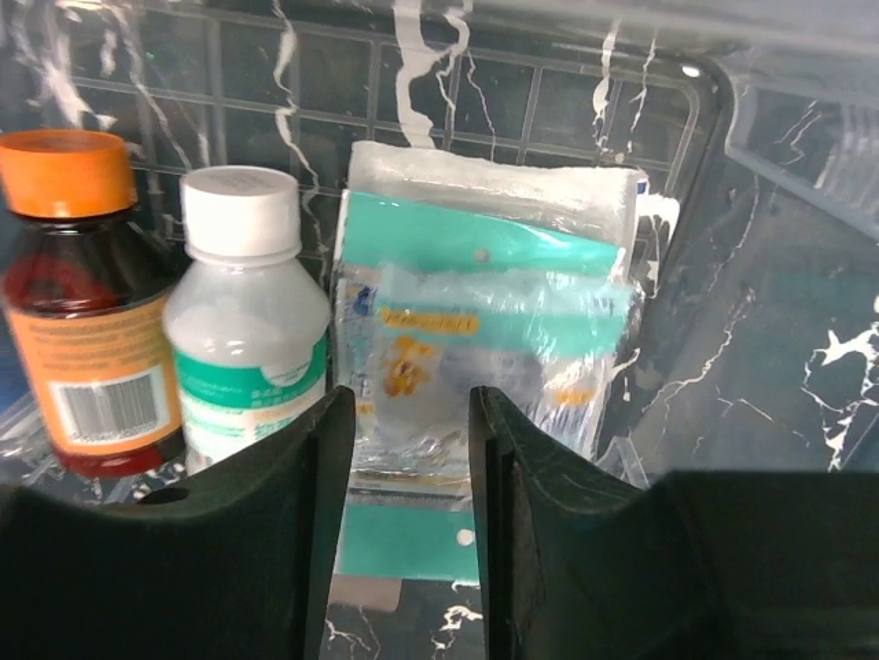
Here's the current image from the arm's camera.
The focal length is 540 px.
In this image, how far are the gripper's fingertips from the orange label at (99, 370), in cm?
8.7 cm
